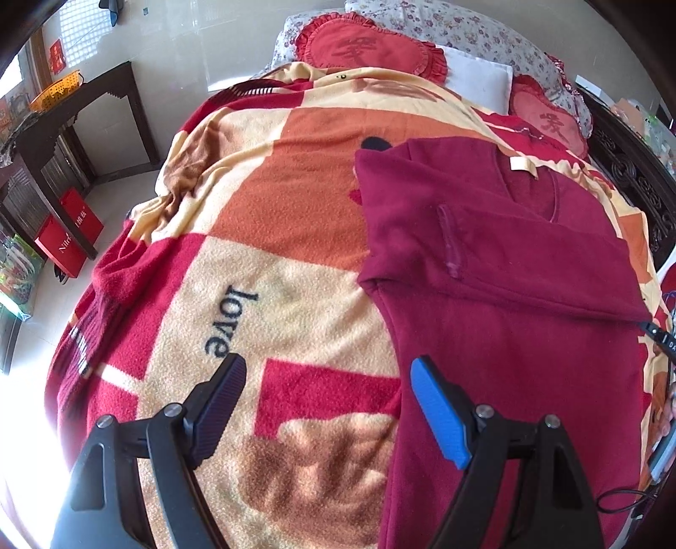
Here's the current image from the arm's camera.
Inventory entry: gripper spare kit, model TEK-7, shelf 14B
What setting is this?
It is a bedroom, with a bed covered by a patterned fleece blanket.
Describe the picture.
Two dark gripper arms reach over a bed where a maroon long-sleeved top lies on a patterned blanket, with red and floral pillows behind.
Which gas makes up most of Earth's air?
Nitrogen
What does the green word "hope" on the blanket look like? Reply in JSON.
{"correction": "The word on the blanket is not 'hope'; it reads 'love'", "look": "dark lettering on a cream patch"}
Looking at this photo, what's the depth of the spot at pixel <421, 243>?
18.0 centimetres
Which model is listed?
TEK-7
